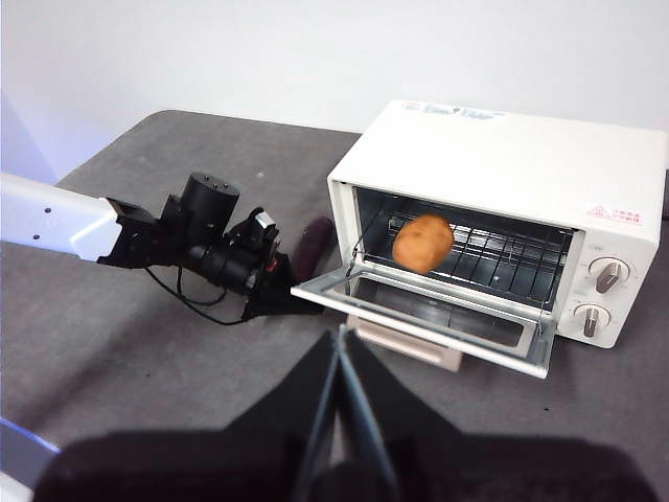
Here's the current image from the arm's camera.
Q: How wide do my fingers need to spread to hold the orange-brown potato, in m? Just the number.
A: 0.067
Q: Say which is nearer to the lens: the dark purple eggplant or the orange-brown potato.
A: orange-brown potato
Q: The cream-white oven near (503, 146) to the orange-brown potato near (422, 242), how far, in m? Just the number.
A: 0.157
